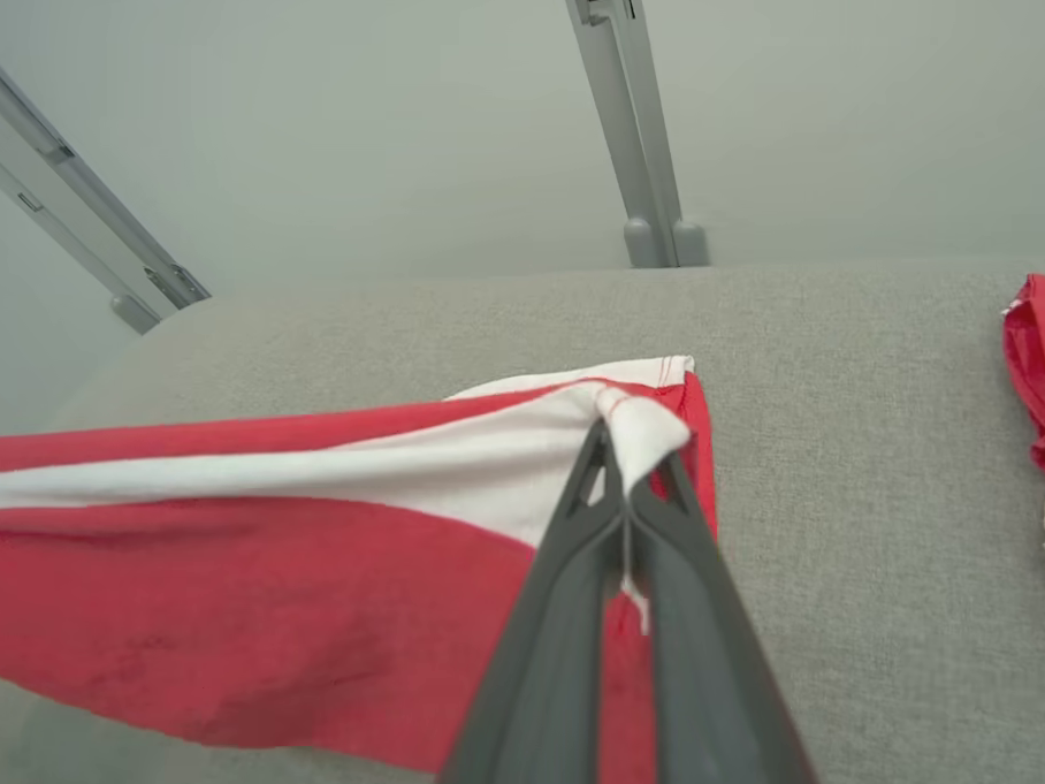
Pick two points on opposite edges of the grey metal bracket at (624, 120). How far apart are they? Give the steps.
True span ≈ 7.4 cm
Edges: (602, 126), (662, 110)
Apparent span = √((662 - 602)² + (126 - 110)²) = 62 px
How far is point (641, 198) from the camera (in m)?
0.72
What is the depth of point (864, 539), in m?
0.25
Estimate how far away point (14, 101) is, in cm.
91.7
